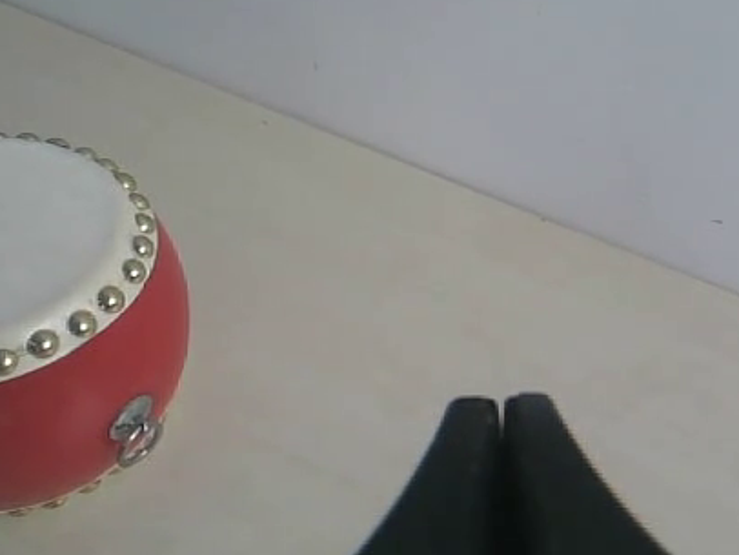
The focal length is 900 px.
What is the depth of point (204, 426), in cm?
40.6
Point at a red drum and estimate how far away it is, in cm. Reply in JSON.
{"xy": [19, 324], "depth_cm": 30.4}
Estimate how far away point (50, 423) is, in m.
0.319
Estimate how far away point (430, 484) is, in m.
0.092
